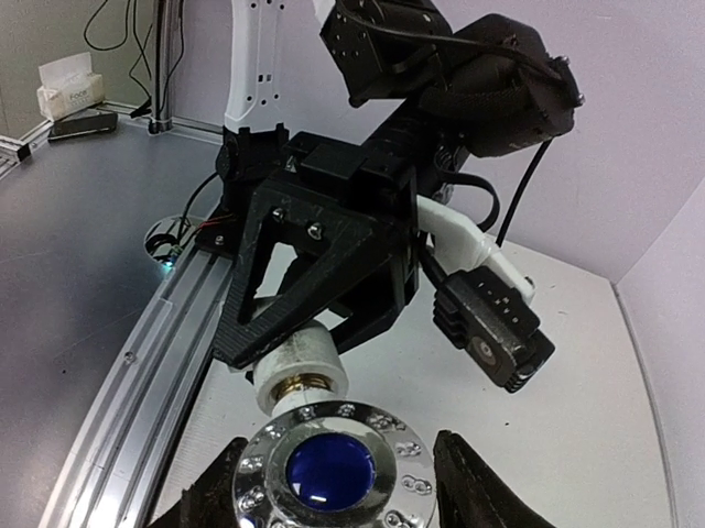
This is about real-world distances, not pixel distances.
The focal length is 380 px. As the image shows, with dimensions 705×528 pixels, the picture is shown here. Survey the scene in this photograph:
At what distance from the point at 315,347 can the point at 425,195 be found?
0.104 metres

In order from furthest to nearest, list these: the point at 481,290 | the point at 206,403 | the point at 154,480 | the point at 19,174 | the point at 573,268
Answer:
the point at 573,268
the point at 19,174
the point at 206,403
the point at 154,480
the point at 481,290

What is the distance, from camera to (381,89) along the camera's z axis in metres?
0.219

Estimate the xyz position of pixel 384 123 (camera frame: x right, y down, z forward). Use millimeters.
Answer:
(23, -82, 209)

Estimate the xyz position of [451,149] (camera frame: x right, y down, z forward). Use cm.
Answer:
(6.1, -6.6, 20.5)

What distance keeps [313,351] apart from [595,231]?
74.5cm

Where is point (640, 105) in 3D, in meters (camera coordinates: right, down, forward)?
(0.507, -0.274, 0.473)

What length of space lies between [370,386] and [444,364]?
10.9cm

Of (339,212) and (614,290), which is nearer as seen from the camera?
(339,212)

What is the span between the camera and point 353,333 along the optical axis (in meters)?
0.187

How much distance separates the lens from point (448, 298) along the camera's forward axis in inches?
6.00

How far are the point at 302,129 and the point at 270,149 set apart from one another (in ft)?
0.692

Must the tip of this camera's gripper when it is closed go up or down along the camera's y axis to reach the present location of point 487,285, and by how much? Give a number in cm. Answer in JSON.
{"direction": "up", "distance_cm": 4.3}

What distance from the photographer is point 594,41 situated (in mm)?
430

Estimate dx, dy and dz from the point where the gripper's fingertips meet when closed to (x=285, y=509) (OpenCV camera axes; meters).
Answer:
(-0.015, 0.001, -0.025)

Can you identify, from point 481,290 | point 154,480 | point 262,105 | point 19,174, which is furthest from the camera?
point 19,174

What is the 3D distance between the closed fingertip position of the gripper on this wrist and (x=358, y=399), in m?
0.326

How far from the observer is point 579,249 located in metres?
0.695

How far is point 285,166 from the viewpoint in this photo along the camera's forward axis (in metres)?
0.173

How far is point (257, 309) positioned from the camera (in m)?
0.152

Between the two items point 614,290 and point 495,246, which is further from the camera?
point 614,290

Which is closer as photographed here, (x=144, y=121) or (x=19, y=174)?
(x=19, y=174)

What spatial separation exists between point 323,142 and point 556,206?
2.087 feet

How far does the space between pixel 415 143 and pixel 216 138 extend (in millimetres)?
573

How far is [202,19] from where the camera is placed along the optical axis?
1.697ft

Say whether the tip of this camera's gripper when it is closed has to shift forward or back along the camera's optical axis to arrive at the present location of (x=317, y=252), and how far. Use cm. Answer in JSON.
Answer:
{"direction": "forward", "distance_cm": 6.0}

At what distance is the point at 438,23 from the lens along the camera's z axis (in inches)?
8.83
